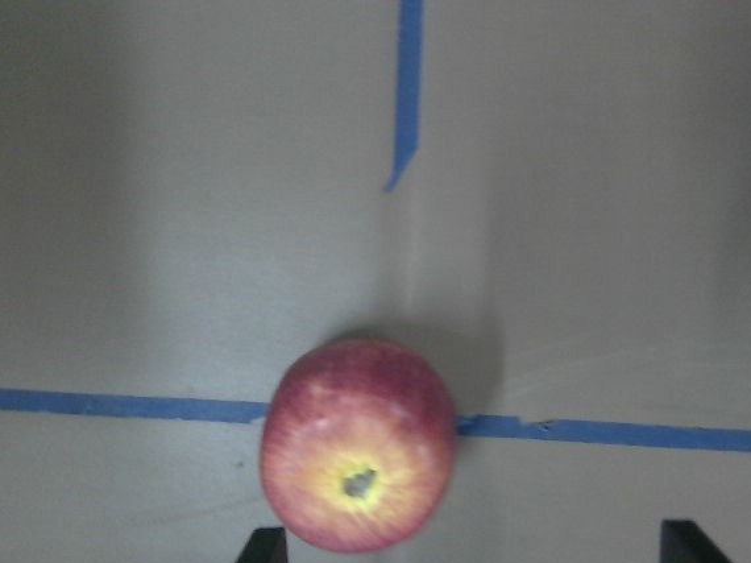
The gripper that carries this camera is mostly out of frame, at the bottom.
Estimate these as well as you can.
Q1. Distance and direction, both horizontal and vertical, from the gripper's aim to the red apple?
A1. 3.5 cm left; 0.7 cm up

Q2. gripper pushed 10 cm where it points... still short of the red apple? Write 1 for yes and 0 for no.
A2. 0

